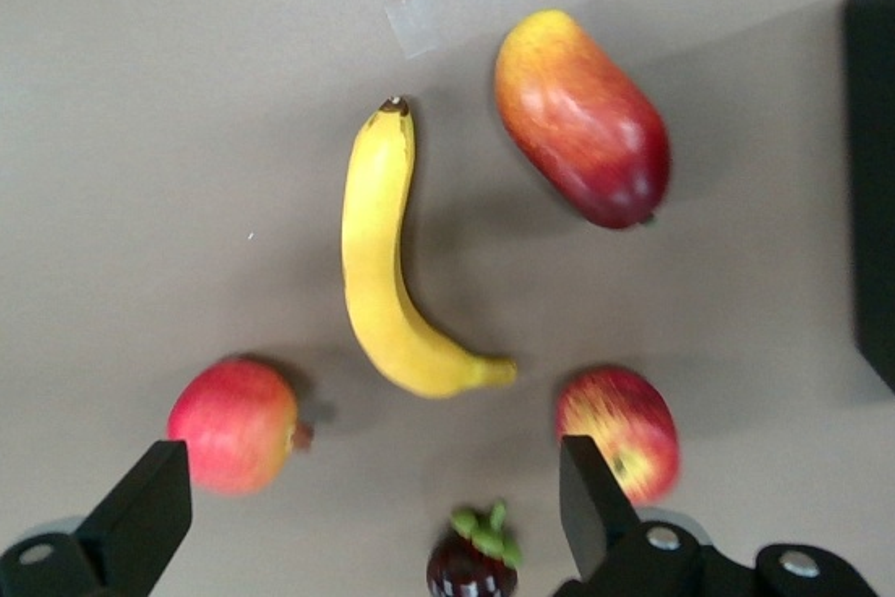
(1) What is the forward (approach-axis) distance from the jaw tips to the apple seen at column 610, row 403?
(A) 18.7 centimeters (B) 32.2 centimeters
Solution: (A)
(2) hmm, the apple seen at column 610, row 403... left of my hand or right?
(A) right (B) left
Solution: (A)
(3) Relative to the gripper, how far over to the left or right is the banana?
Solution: 1.0 centimeters right
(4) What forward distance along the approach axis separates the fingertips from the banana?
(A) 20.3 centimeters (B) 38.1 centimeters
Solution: (A)
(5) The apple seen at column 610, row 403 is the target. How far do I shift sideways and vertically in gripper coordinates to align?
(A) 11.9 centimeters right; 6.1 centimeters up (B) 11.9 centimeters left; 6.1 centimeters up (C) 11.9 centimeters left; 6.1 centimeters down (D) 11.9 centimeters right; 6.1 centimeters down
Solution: (D)
